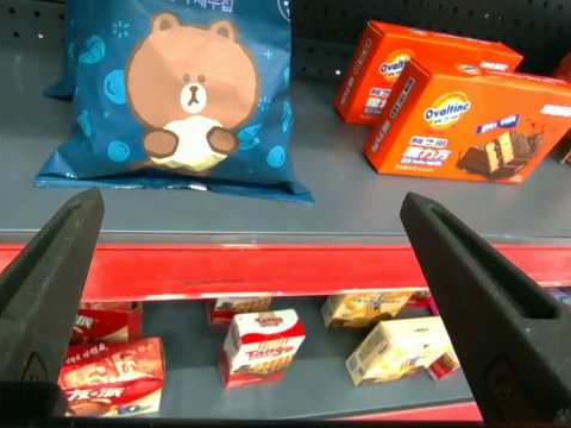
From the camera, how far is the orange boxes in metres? 0.347 m
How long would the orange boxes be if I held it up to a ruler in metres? 0.180 m
